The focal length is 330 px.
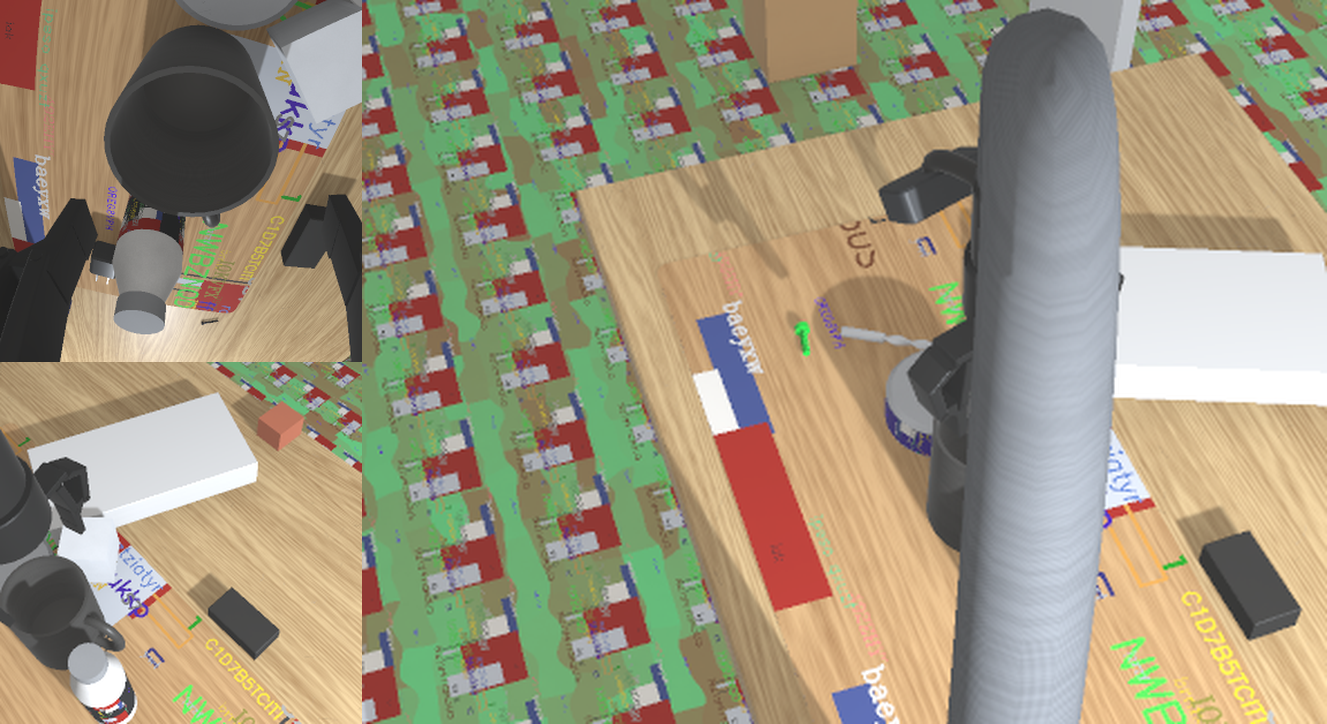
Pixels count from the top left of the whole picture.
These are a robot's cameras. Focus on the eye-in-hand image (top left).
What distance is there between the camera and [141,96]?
8.89 inches

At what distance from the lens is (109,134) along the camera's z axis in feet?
0.505

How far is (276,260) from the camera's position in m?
0.348

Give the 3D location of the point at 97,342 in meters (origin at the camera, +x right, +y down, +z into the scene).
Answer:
(-0.148, 0.272, 0.508)

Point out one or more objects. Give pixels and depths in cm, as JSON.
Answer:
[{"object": "plug", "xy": [103, 260], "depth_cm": 32.4}, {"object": "block", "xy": [331, 57], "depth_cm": 16.1}, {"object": "mug", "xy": [193, 127], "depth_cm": 25.1}, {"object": "bottle", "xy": [146, 266], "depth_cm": 19.3}]

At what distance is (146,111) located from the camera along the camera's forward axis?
230 mm

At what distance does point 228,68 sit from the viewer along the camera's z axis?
139 mm

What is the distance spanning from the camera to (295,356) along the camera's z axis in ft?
1.690

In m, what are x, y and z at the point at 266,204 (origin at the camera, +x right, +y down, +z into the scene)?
(0.079, 0.022, 0.298)

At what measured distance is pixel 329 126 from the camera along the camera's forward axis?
24.4cm

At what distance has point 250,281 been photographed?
1.218 ft
